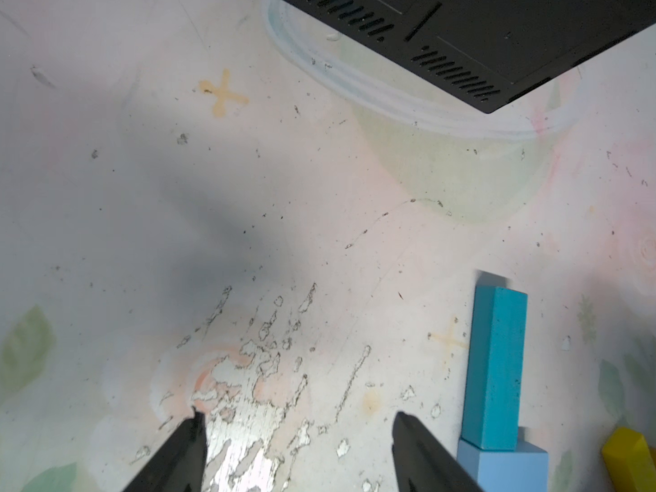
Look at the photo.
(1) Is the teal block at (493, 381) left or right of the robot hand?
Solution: Should be right.
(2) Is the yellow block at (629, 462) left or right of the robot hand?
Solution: Should be right.
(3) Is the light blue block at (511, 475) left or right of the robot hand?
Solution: Should be right.
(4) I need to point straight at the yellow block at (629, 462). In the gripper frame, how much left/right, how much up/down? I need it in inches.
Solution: To center the yellow block at (629, 462) on the tool axis, the gripper moves 9.4 inches right and 5.7 inches down.
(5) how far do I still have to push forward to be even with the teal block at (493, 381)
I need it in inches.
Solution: It's 2.4 inches.
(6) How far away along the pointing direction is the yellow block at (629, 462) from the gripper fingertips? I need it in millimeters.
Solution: Close to 66 millimeters.
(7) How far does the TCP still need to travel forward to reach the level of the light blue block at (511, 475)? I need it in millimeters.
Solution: 38 millimeters.
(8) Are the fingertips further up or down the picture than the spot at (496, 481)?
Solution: In the picture, the fingertips appear further up.
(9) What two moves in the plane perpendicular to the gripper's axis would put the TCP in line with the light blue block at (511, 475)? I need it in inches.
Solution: Move the gripper 4.8 inches right and 4.1 inches down.
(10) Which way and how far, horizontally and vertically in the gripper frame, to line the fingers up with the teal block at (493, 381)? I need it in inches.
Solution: In the gripper frame, pointing the fingers straight at the teal block at (493, 381) calls for a shift of 4.4 inches right and 2.4 inches down.
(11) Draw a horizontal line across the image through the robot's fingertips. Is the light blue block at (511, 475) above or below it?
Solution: The light blue block at (511, 475) appears below the robot's fingertips in the image.
